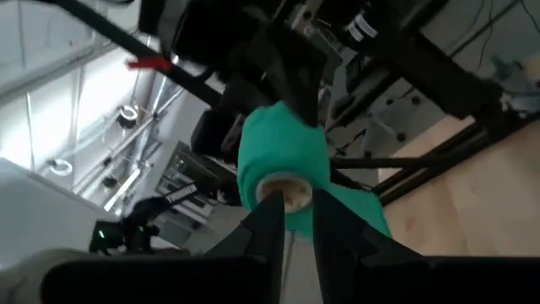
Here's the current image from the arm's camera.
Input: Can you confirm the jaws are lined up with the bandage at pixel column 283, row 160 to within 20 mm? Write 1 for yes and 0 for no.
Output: 1
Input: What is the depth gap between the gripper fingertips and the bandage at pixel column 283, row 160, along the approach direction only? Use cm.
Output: 3.2
